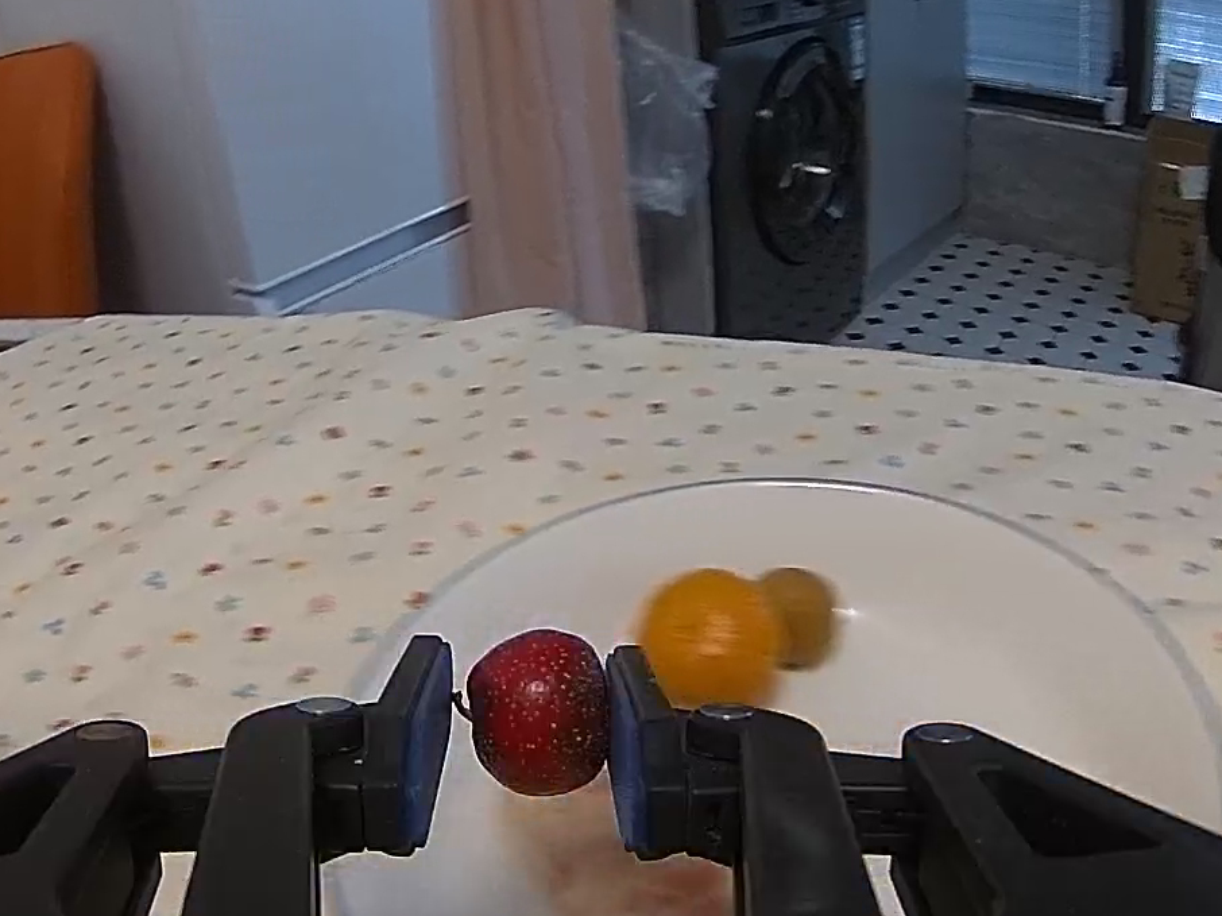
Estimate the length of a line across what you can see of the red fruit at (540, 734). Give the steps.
Real size ≈ 2.2 cm
Edges: (528, 631), (548, 795)
Apparent size = √((548 - 528)² + (795 - 631)²) = 165 px
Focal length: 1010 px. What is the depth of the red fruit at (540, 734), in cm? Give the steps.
Distance from the camera = focal length × real size / apparent size = 1010 × 2.2 / 165 = 13.5 cm
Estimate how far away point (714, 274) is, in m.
1.70
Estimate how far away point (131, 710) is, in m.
0.29
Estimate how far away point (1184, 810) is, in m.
0.18
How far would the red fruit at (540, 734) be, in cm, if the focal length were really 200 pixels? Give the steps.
Distance from the camera = focal length × real size / apparent size = 200 × 2.2 / 165 = 2.7 cm
